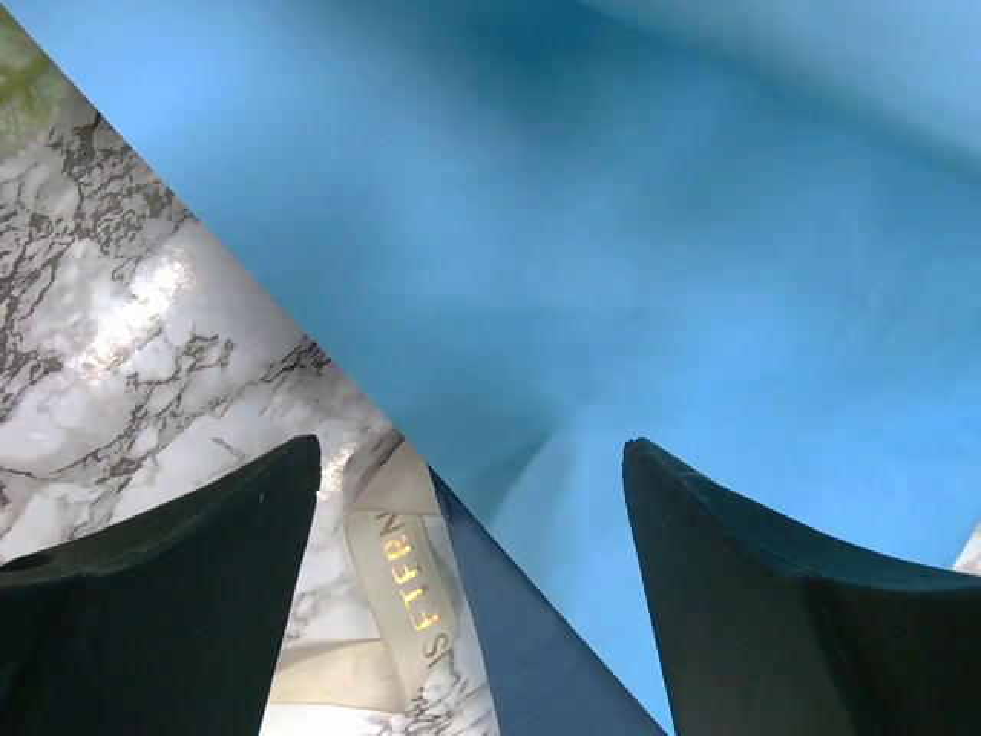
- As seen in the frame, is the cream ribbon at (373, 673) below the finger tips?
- Yes.
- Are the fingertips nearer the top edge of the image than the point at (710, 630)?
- Yes.
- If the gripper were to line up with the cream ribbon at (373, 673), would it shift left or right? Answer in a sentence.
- To line up with the cream ribbon at (373, 673), the gripper must shift left.
